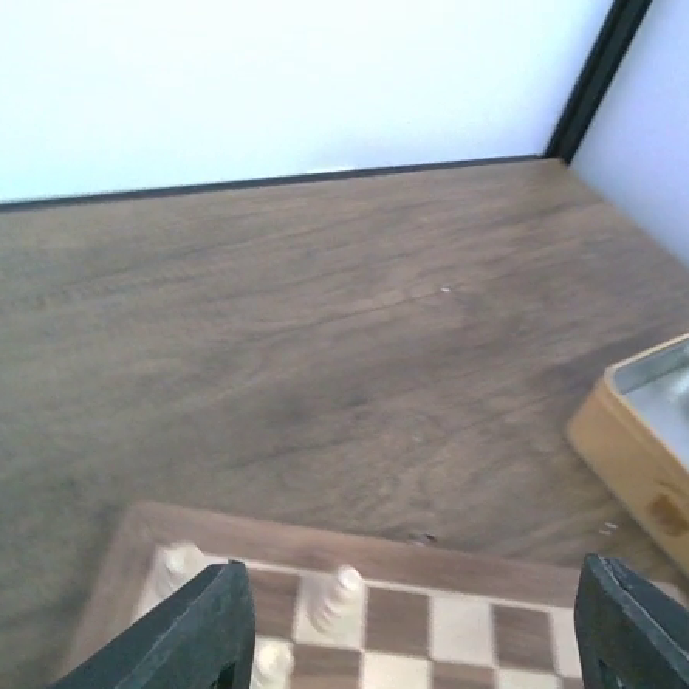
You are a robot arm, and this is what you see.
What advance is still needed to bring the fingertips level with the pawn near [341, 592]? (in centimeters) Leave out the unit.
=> 11.0
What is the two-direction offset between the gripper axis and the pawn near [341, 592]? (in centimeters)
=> 2.9 to the left; 10.6 down
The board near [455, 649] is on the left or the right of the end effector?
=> right
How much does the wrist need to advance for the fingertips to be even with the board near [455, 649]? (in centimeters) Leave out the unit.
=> 12.5
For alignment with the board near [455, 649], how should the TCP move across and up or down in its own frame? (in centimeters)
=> 1.9 to the right; 15.6 down
